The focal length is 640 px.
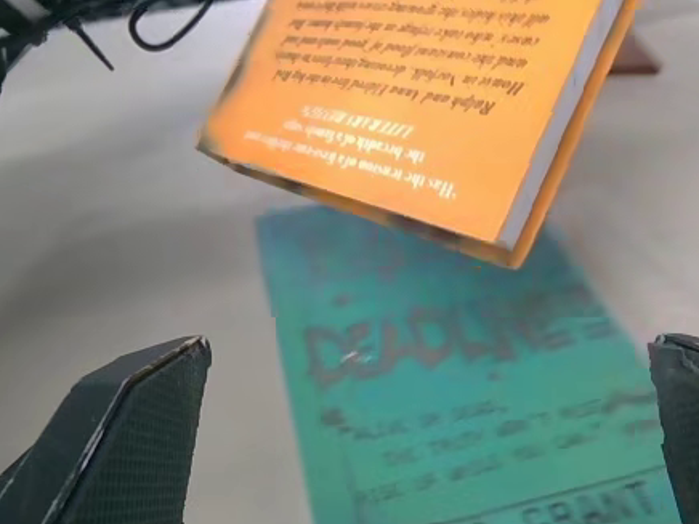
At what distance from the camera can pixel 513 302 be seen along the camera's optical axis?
1.085ft

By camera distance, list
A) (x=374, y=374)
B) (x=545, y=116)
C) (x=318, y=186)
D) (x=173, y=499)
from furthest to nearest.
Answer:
1. (x=374, y=374)
2. (x=318, y=186)
3. (x=545, y=116)
4. (x=173, y=499)

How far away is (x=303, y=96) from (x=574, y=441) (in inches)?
7.32

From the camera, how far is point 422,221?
0.694 feet

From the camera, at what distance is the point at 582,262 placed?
39.3 centimetres

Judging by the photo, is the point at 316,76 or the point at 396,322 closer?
the point at 316,76

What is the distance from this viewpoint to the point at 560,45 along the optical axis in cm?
20.5

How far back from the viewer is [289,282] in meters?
0.351

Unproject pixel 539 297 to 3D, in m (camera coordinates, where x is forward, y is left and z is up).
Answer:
(0.332, -0.101, -0.019)

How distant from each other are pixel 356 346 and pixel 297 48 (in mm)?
141

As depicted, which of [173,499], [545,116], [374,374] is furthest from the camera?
[374,374]

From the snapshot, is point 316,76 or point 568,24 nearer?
point 568,24

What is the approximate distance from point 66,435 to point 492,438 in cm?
22.8

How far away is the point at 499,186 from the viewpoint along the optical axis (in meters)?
0.201

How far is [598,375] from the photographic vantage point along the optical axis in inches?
11.46

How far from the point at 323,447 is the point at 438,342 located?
8.1cm

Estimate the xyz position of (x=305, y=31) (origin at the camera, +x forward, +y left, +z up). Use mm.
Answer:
(280, 19, 100)

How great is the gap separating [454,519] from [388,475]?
32 mm

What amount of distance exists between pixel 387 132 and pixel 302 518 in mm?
168

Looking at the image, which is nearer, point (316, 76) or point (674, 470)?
point (674, 470)

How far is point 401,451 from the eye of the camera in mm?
267

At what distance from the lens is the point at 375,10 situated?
0.259 meters

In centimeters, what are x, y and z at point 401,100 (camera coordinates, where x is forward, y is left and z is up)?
(23.5, -1.9, 5.9)
